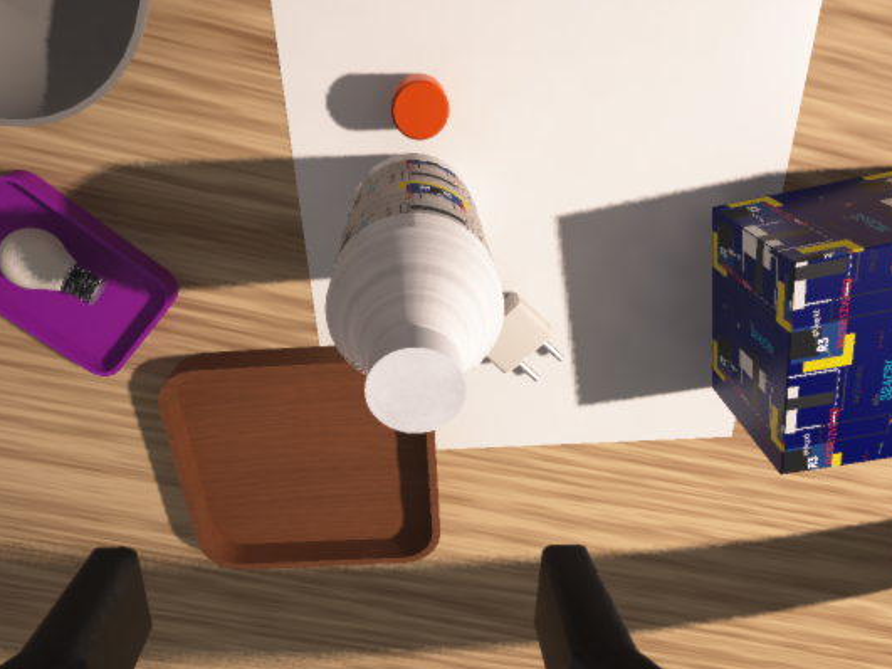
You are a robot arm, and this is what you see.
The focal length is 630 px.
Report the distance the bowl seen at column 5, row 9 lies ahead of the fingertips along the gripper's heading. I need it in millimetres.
244 millimetres.
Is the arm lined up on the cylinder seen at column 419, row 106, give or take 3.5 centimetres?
No.
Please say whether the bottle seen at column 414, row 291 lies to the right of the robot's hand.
Yes.
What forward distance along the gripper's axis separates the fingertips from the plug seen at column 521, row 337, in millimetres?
237 millimetres.
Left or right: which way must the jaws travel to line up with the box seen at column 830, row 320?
Right.
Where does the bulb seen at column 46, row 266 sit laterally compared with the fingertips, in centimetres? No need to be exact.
Left 17 centimetres.
